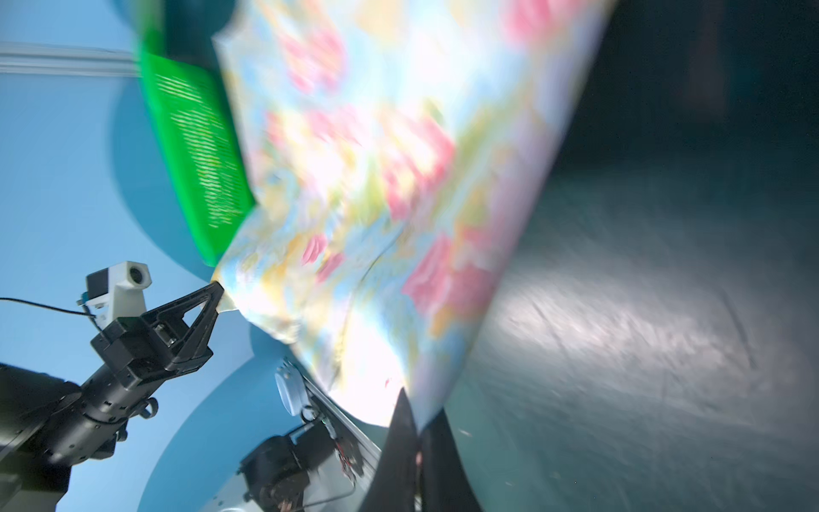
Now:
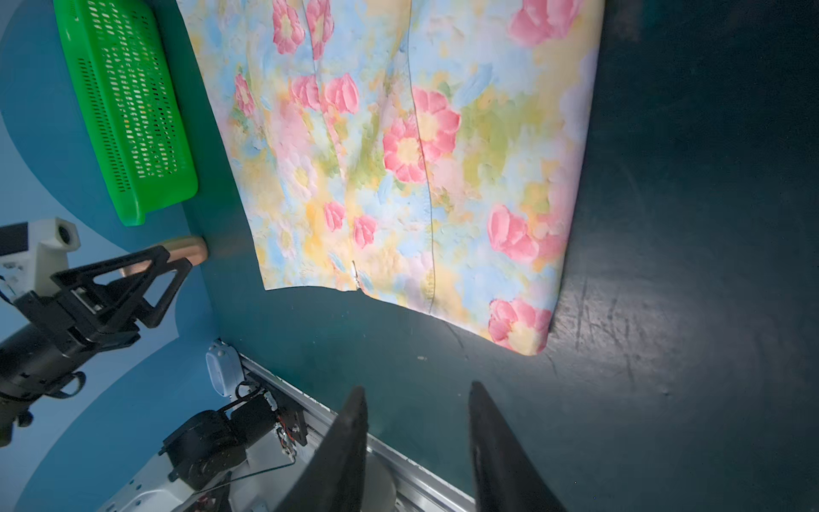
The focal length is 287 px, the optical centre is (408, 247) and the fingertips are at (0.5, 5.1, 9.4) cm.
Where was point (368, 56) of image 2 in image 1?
[372, 89]
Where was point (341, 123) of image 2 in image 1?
[349, 156]
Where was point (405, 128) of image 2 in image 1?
[404, 159]
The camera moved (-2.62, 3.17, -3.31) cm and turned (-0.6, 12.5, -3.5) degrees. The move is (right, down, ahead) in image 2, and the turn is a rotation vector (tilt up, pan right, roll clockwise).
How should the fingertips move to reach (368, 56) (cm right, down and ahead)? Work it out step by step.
Same point in image 1: (372, 89)
Lens distortion: small
Corrected for the turn = (372, 89) rotated by (0.6, -12.5, 3.5) degrees = (316, 73)
Parallax in x = 316 - 368 = -52 px
Pixels from centre = 316 - 408 = -92 px
Depth = (focal length · move right - pixels from centre · move ahead) / parallax = (287 · (-2.62) - (-92) · (-3.31)) / (-52) = (-751.94 - 304.52) / (-52) = -1056.46 / (-52) = 20.3 cm
Right of the camera ≈ -2.9 cm
Down from the camera ≈ -12.5 cm
From the fingertips = (right, down, depth) - fingertips = (-2.9, -12.5, 20.3) - (0.5, 5.1, 9.4) = (-3.4, -17.6, 10.9) cm
Is that point where the fingertips would close? no
